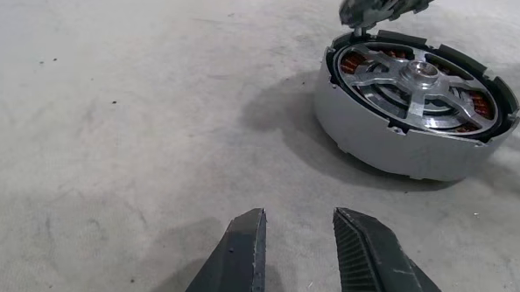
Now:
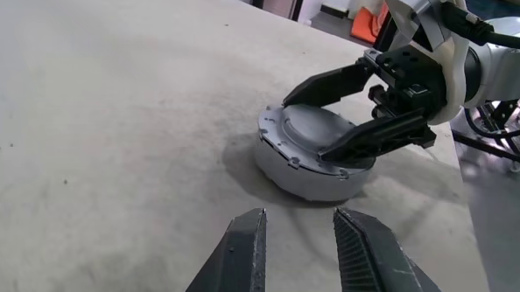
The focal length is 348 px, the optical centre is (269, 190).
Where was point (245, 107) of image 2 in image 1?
[334, 10]
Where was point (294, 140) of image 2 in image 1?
moved
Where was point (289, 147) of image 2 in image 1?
moved
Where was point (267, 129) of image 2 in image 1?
moved
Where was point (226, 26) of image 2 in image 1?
out of view
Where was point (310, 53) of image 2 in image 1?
out of view
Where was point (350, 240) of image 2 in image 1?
on the gripper
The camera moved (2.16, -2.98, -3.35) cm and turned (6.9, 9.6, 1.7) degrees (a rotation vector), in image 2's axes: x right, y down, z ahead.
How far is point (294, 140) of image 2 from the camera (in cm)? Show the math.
Match in image 1: it moved, so can't triangulate
Depth by eye ≈ 23.6 cm
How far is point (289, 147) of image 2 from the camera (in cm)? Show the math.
Match in image 1: it moved, so can't triangulate
Depth by eye ≈ 23.1 cm
